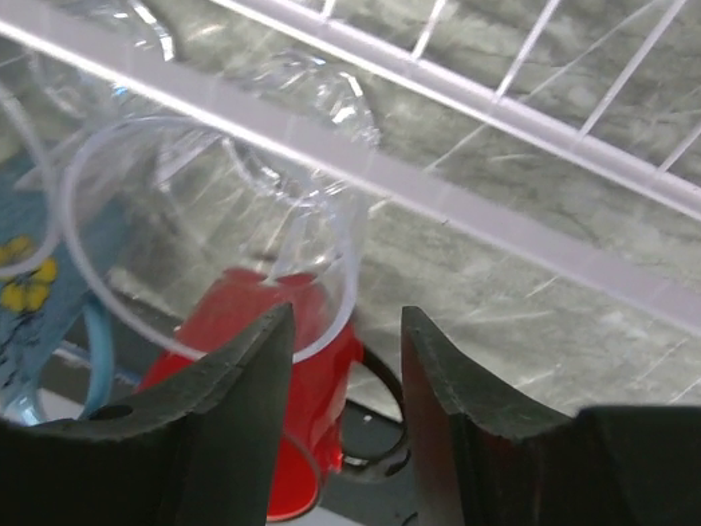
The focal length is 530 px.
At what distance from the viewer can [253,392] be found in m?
0.102

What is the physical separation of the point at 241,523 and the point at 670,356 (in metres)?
0.227

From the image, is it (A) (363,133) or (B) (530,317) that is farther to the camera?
(B) (530,317)

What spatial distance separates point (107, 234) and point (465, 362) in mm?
208

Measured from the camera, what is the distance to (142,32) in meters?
0.202

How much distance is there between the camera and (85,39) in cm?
9.6

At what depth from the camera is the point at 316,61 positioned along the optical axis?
19.5 centimetres

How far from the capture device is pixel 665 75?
0.566 ft

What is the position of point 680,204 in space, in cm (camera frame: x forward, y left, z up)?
(19.7, -12.6, 2.2)

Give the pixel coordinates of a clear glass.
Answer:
(212,149)

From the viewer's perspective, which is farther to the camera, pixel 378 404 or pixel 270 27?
pixel 378 404

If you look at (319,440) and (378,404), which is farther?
(378,404)

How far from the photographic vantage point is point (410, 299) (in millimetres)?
255

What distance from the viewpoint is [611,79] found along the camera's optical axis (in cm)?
17.7

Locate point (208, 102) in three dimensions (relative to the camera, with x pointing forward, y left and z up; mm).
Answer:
(96, 26, 29)

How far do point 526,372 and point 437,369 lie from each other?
0.623 feet

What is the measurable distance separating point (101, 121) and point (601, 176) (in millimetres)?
210

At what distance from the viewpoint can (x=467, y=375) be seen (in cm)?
9.4
